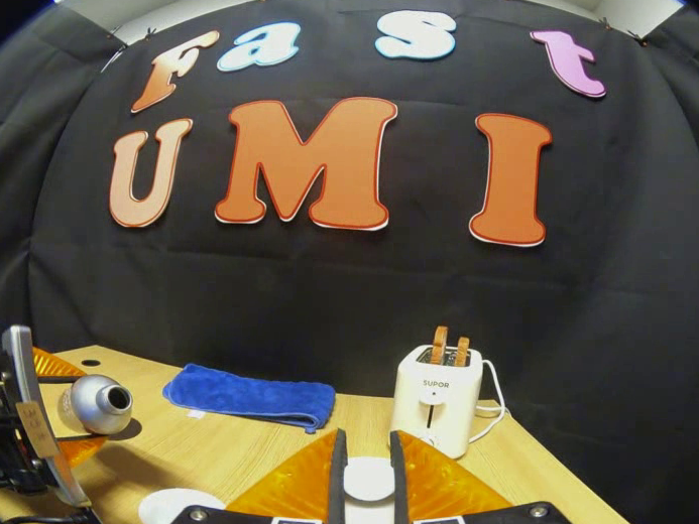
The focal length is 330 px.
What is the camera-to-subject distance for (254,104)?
638 millimetres

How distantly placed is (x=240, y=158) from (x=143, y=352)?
61.4 cm

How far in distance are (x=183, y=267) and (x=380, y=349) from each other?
1.604 feet

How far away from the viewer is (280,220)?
0.63m

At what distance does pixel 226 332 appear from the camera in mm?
667

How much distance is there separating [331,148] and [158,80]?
704 mm

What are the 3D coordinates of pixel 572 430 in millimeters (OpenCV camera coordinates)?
(470, 391, 466)

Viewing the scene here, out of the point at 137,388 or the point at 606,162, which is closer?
the point at 606,162

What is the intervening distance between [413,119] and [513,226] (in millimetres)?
303

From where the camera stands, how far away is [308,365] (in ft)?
2.10

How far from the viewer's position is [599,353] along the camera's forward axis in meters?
0.47

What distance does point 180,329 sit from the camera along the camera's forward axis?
0.69 m

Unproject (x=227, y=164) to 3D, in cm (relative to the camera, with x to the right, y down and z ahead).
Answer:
(-26.9, -24.8, 64.8)

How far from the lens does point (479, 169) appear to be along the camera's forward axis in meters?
0.55

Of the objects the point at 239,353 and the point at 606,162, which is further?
the point at 239,353

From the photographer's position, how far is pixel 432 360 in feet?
1.51
